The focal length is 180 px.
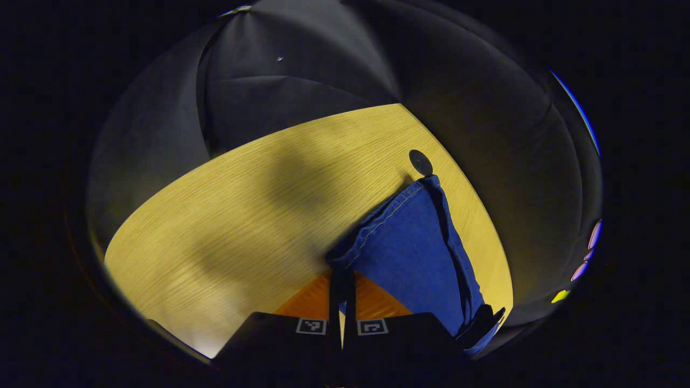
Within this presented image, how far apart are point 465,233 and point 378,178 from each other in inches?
9.08

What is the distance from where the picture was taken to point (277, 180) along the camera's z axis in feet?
0.64

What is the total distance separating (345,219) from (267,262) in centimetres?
10.6

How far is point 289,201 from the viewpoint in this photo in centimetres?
19.0

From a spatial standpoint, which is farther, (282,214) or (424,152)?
(424,152)

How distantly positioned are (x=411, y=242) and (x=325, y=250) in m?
0.11

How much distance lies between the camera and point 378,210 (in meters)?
0.22

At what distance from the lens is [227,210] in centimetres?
15.7

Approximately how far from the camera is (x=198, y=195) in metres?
0.15

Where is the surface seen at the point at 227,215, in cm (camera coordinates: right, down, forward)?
(-12.7, 2.2, 15.6)

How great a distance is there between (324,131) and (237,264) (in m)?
0.24

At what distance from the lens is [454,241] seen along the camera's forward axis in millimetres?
227

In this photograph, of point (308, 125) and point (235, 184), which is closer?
point (235, 184)

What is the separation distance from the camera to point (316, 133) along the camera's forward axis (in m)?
0.25

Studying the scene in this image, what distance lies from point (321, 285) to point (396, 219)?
139mm

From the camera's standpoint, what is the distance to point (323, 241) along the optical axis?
0.603ft

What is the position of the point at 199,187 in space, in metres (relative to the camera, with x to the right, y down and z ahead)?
(-0.171, -0.013, 0.150)

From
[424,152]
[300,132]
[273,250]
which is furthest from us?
[424,152]

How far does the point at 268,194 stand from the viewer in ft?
0.60

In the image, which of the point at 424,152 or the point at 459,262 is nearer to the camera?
the point at 459,262

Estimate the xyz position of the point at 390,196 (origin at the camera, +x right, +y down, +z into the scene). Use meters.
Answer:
(0.066, -0.001, 0.245)

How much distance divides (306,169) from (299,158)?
21mm

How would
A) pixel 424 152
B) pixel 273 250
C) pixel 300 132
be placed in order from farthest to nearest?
pixel 424 152 → pixel 300 132 → pixel 273 250
